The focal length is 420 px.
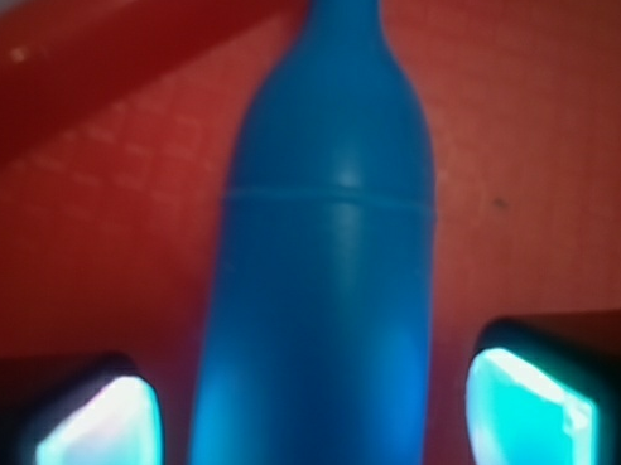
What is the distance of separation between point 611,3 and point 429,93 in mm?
68

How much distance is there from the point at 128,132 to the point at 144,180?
1.3 cm

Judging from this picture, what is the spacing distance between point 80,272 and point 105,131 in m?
0.034

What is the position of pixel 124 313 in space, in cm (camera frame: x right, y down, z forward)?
(-4.3, 1.9, 9.7)

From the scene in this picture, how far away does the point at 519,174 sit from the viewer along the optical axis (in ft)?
0.352

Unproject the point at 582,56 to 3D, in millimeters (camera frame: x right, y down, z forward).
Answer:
(78, -51, 112)

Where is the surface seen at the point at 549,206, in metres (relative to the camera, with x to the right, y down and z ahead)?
(0.063, -0.007, 0.107)

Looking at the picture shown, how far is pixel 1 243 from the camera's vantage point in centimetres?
9.6

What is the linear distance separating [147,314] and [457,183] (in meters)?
0.083

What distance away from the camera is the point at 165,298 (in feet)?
0.319

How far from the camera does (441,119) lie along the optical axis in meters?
0.107

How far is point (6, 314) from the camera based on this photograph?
0.095 m

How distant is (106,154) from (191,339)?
49 millimetres

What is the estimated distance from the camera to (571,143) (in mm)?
109

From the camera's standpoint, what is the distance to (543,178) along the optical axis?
10.8 cm

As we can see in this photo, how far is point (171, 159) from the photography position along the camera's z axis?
100 millimetres

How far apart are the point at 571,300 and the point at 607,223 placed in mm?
24

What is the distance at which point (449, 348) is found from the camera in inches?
4.01
